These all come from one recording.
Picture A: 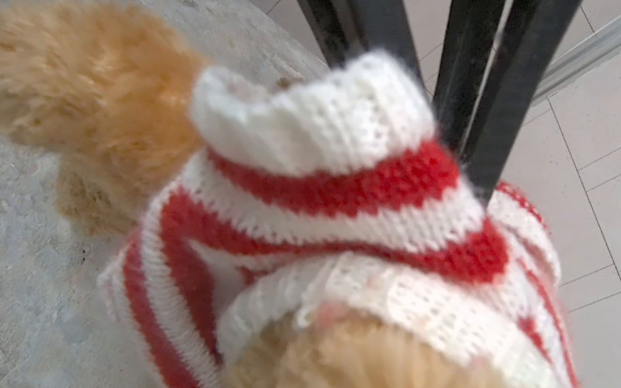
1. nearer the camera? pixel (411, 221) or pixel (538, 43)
That's pixel (411, 221).
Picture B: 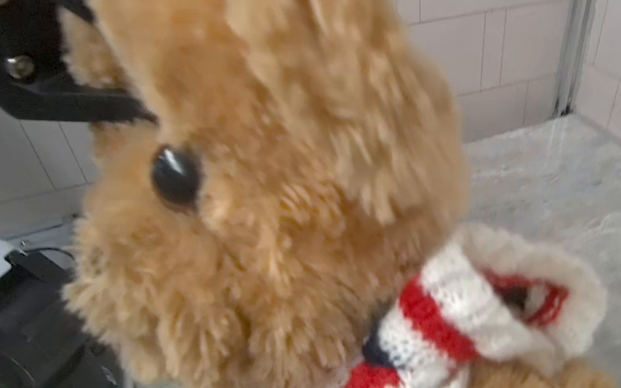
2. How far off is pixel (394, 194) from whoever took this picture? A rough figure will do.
Approximately 82 millimetres.
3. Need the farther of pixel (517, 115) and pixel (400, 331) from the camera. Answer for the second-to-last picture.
Farther: pixel (517, 115)
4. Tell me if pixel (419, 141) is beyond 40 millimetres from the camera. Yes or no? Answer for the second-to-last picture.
Yes.
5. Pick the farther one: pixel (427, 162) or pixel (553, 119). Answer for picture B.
My answer is pixel (553, 119).
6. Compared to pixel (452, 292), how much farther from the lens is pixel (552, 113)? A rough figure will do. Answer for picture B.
Close to 736 millimetres.
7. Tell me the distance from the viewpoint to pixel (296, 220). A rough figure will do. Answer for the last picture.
Estimated at 97 millimetres.
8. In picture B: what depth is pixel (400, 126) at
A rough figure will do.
Depth: 77 millimetres.
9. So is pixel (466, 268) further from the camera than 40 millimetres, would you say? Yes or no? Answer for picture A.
Yes.
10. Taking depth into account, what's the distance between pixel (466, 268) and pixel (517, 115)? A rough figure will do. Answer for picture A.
approx 47 millimetres
